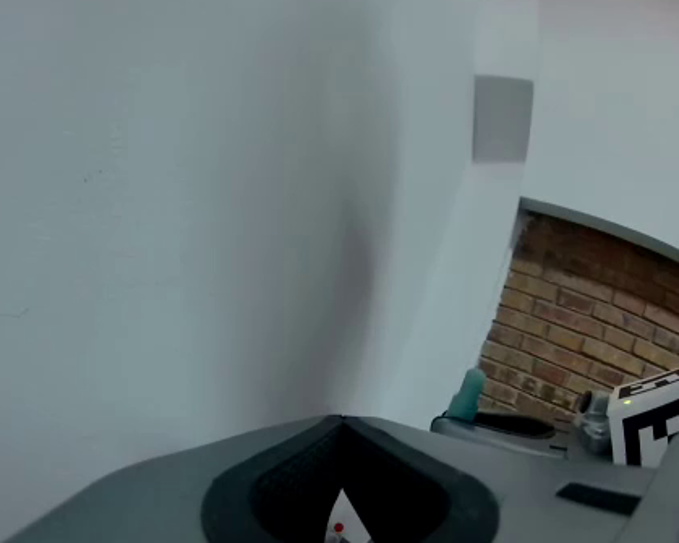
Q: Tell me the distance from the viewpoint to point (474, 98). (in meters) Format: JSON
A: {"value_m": 0.507}
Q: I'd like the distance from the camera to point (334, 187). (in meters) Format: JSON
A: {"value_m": 0.223}
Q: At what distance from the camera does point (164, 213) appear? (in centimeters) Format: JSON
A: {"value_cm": 11.7}
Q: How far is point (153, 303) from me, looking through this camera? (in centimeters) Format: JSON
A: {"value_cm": 12.2}
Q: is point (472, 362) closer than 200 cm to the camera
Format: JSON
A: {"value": true}
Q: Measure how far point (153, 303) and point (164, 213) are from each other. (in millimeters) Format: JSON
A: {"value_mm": 53}
